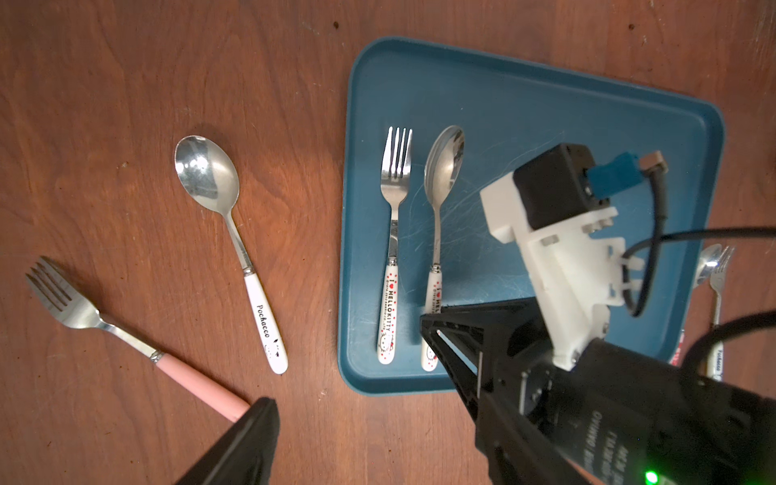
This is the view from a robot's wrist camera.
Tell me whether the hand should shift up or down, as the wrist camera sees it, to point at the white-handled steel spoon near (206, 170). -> up
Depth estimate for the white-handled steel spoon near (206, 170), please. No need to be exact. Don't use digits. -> eighteen centimetres
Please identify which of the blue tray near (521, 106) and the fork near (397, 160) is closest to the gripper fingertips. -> the fork
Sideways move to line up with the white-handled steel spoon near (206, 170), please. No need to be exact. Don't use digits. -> left by twelve centimetres
